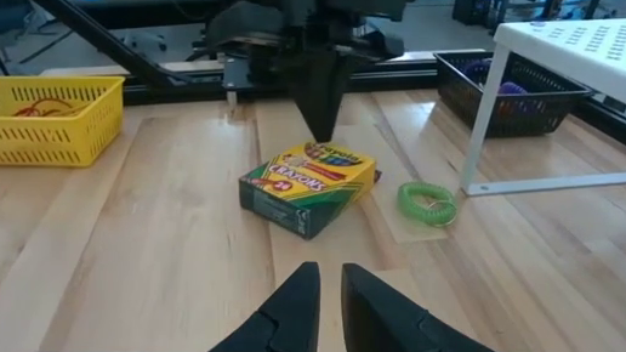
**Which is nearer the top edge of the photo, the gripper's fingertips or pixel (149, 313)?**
The gripper's fingertips are closer to the top edge than pixel (149, 313).

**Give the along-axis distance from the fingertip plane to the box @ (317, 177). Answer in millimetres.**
About 209 millimetres, forward only.

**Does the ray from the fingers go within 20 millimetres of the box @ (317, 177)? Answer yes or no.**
No

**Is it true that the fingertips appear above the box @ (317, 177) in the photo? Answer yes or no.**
No.

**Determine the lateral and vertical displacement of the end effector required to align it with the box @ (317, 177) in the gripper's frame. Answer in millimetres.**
You'd move 4 millimetres to the right and 31 millimetres down.

